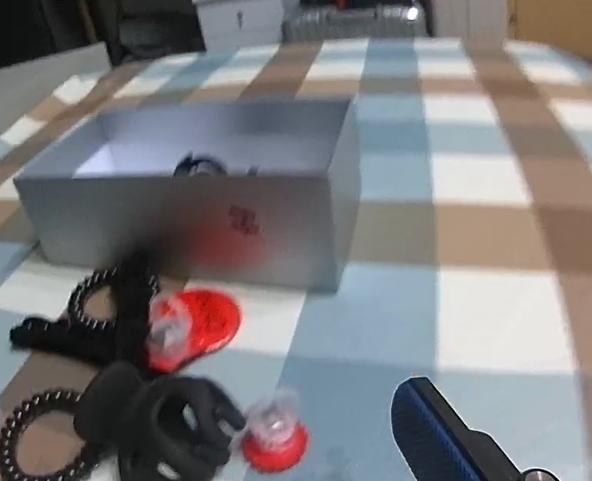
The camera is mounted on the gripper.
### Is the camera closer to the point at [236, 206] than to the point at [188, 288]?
Yes

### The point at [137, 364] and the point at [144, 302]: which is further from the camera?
The point at [144, 302]

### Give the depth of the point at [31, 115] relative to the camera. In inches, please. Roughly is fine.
21 in

